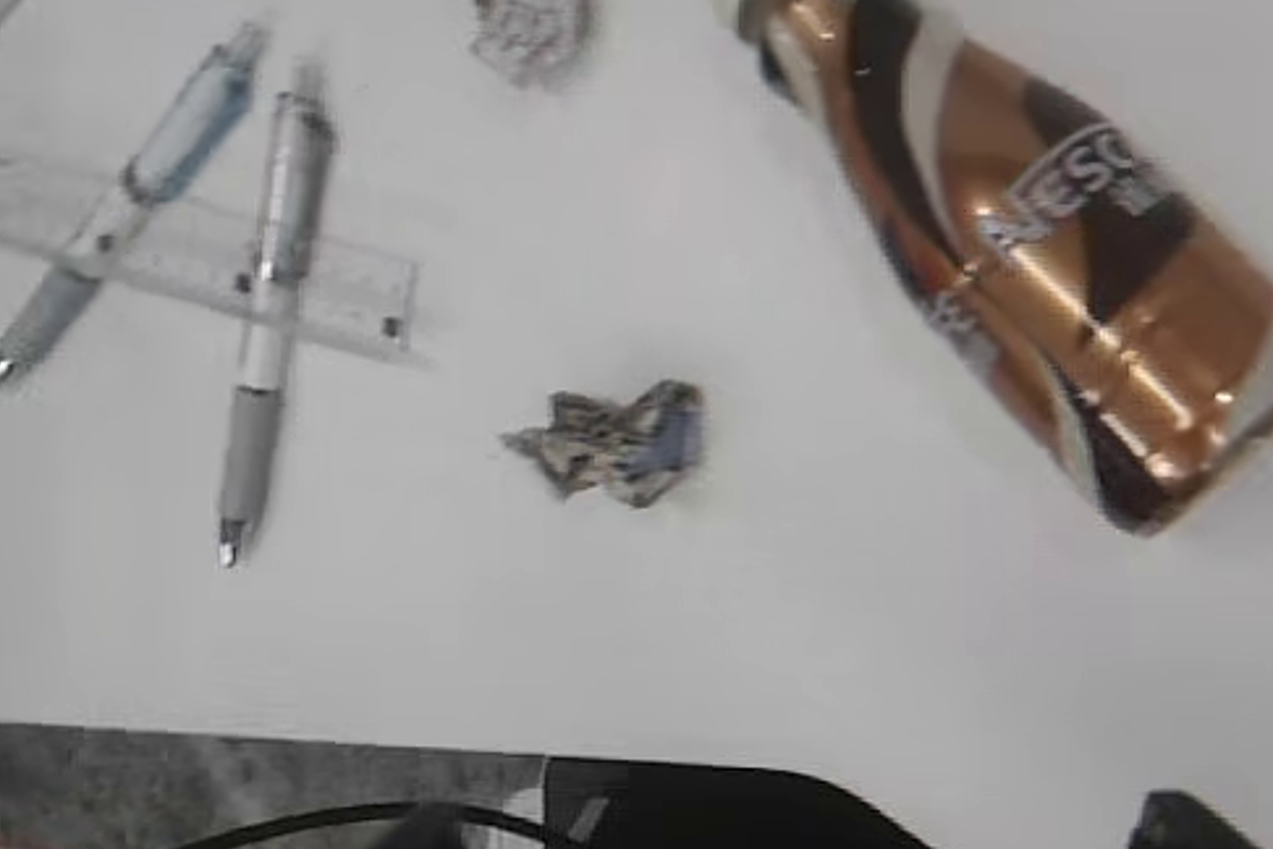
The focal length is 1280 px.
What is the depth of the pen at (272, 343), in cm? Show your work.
Actual size ≈ 14.2 cm
Edges: (242, 553), (314, 66)
Size in pixels = √((314 − 242)² + (553 − 66)²) = 492 px
Distance = focal length × actual size / size in pixels = 1280 × 14.2 / 492 = 36.9 cm
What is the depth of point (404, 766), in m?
1.274
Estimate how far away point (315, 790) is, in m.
1.314
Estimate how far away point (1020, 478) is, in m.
0.317
